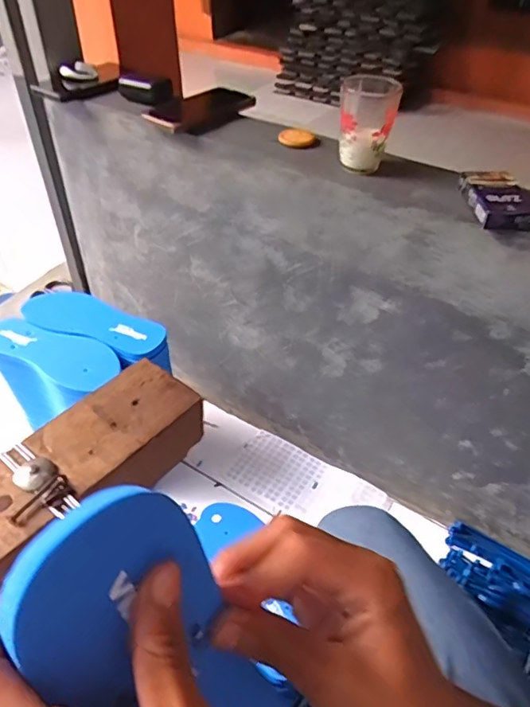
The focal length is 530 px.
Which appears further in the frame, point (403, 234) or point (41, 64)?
point (41, 64)

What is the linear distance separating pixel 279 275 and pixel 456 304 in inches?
9.81

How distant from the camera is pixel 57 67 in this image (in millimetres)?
794

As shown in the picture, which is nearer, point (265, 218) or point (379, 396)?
point (265, 218)

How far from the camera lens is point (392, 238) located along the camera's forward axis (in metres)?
0.61

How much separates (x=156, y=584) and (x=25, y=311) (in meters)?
0.73

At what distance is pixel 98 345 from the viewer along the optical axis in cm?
77.0

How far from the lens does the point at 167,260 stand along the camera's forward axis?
0.87 metres

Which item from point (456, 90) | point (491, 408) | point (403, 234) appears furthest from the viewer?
point (456, 90)

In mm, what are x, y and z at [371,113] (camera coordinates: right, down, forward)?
(124, -280, 613)

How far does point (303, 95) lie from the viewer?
206.7cm

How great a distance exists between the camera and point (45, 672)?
0.552 feet

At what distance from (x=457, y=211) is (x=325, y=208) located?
15.9cm

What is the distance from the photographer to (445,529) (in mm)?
835

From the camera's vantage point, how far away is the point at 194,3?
87.62 inches

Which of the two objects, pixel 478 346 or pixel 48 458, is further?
pixel 478 346

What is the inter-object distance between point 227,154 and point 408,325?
1.055ft

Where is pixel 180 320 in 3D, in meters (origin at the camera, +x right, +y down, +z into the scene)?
(-0.153, -0.060, 0.948)

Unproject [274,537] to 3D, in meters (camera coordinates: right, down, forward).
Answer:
(0.004, 0.084, 0.239)

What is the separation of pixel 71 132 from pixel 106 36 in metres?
0.27

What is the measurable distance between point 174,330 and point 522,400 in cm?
59.8

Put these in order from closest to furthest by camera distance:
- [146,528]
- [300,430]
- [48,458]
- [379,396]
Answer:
1. [146,528]
2. [48,458]
3. [379,396]
4. [300,430]

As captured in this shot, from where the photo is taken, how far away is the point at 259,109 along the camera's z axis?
2256 millimetres
